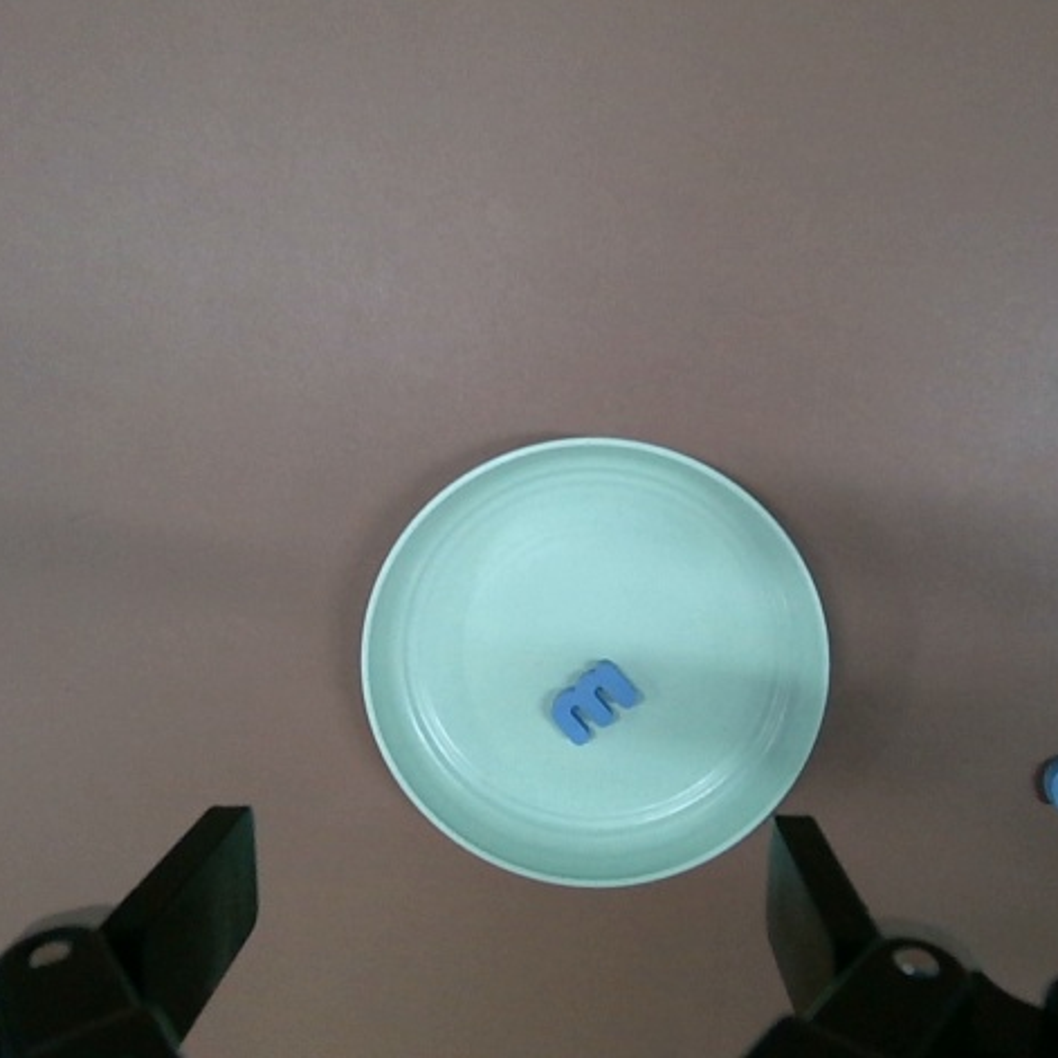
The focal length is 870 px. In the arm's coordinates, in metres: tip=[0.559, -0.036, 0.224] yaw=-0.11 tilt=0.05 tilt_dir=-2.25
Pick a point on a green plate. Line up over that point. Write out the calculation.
Green plate: pixel (573, 553)
Spot straight below the gripper: (560, 601)
Offset right in the image ≈ 0.007 m
Offset up in the image ≈ 0.022 m
Image right, in the arm's axes = (cos(yaw), sin(yaw)) = (cos(-0.11), sin(-0.11)) = (0.994, -0.110)
Image up, in the arm's axes = (-sin(yaw), cos(yaw)) = (0.110, 0.994)
Move = offset right × image right + offset up × image up = 0.007 × (0.994, -0.110) + 0.022 × (0.110, 0.994) = (0.009, 0.021) m
New position = tip + move = (0.559, -0.036) + (0.009, 0.021) = (0.568, -0.015) m
Distance to move = √(0.009² + 0.021²) = 0.023 m
Already lined up (within 0.02 m)? 0.023 ≥ 0.02, so no
